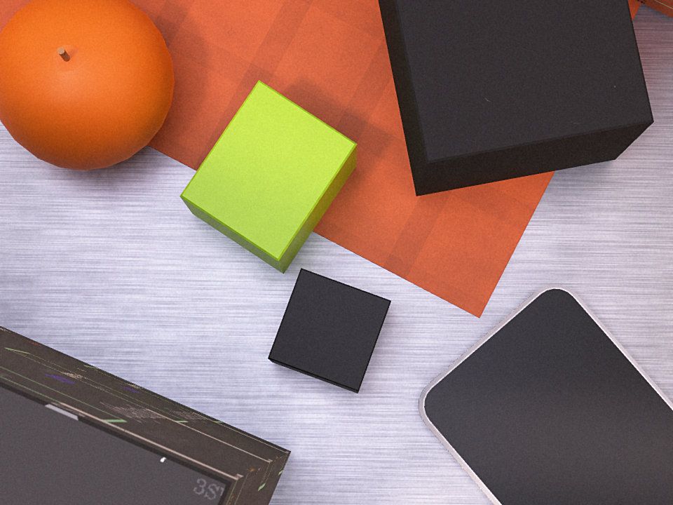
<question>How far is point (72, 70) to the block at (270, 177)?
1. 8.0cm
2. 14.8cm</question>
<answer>1.</answer>
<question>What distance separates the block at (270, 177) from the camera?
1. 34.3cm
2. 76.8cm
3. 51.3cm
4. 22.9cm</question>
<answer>3.</answer>
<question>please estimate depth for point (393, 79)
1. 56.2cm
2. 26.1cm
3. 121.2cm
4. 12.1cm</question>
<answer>1.</answer>
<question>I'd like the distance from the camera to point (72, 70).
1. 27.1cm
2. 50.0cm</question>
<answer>2.</answer>
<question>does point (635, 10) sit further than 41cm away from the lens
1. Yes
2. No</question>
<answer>1.</answer>
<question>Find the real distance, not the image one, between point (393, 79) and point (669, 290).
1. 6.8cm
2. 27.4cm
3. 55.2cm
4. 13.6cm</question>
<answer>4.</answer>
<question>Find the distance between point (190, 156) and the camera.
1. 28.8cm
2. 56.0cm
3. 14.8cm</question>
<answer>2.</answer>
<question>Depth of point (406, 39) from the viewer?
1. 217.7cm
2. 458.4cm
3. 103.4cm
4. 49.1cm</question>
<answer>4.</answer>
